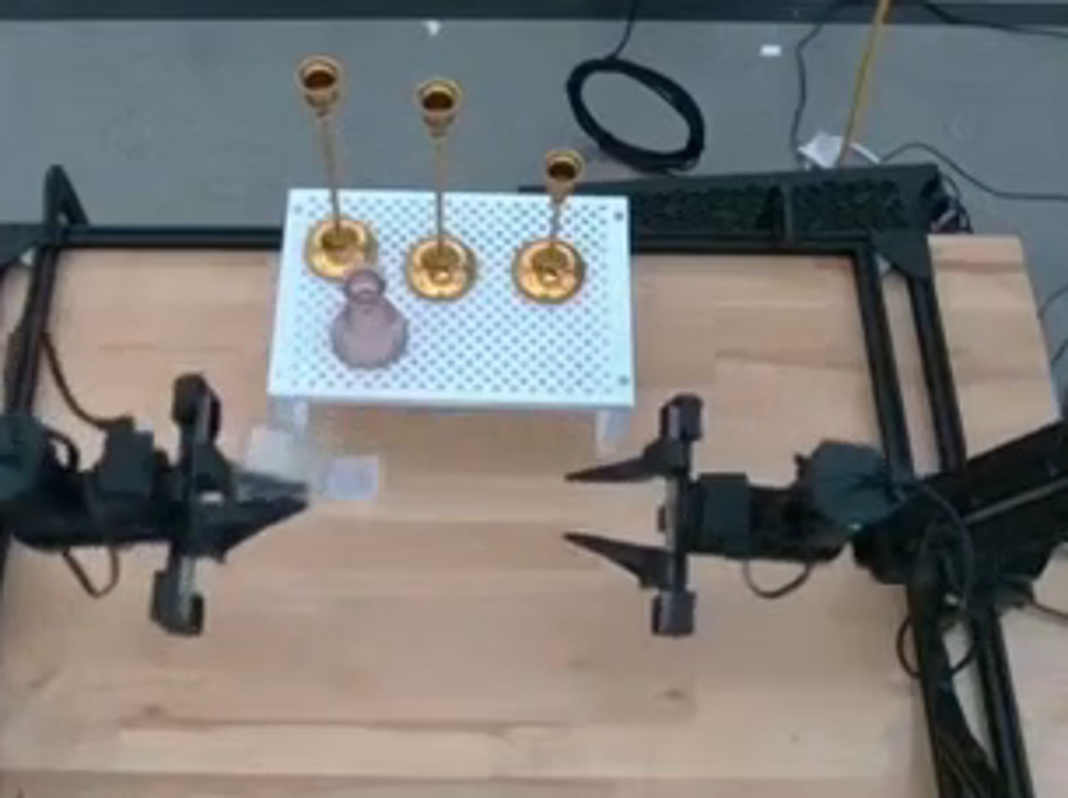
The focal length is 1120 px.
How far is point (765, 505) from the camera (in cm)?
83.0
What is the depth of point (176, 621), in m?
0.72
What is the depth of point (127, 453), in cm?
71.7
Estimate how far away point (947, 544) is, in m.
0.83
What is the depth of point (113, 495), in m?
0.71
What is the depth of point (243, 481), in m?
0.77
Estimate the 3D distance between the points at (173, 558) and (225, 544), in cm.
3.9
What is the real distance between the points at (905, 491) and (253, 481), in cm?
45.1
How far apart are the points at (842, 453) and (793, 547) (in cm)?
9.5
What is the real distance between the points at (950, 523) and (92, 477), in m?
0.61
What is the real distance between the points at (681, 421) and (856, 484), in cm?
13.2
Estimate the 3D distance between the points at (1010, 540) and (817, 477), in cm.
21.9
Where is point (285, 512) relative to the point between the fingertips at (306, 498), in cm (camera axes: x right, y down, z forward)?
-1.4, 0.9, -0.5
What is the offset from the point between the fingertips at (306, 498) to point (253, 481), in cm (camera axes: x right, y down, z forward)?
-3.6, -1.2, -0.1
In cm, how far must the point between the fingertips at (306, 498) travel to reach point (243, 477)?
4.6
